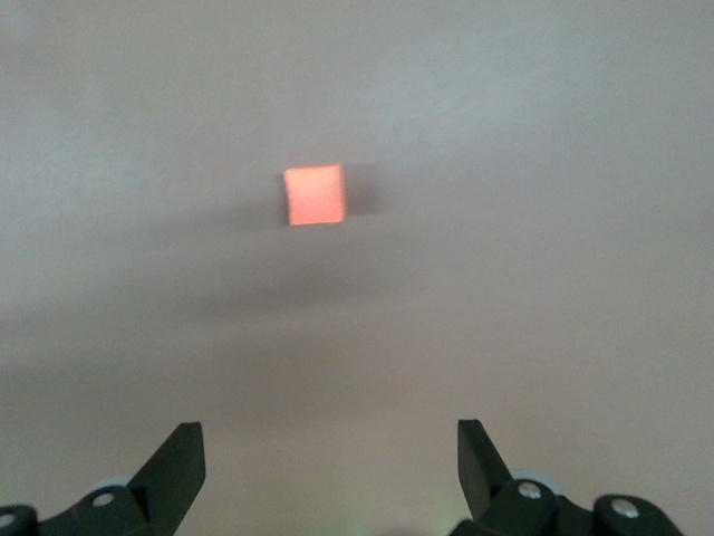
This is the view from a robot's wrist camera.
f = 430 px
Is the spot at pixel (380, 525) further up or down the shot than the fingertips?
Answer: down
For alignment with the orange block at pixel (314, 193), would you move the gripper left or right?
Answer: left
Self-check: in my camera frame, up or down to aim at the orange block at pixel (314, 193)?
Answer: up
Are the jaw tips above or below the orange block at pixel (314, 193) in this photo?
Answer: below
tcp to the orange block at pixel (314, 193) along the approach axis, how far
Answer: about 13.8 in
